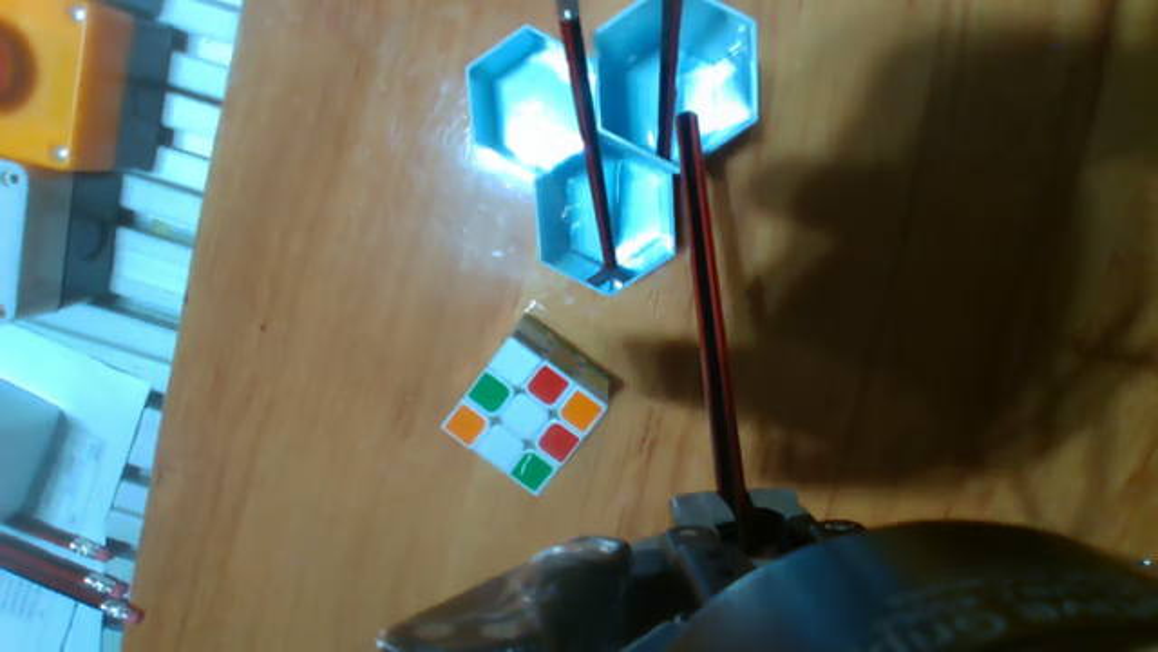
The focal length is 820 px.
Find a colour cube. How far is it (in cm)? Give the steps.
Location: (532, 406)
Edge pixels: (485, 371), (580, 442)
Size in the image = √((580 - 485)² + (442 - 371)²) = 119 px
True size ≈ 5.4 cm
Distance from the camera = focal length × true size / size in the image = 820 × 5.4 / 119 = 37.2 cm
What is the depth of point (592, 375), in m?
0.394
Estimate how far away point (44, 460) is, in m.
0.443
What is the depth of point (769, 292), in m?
0.410
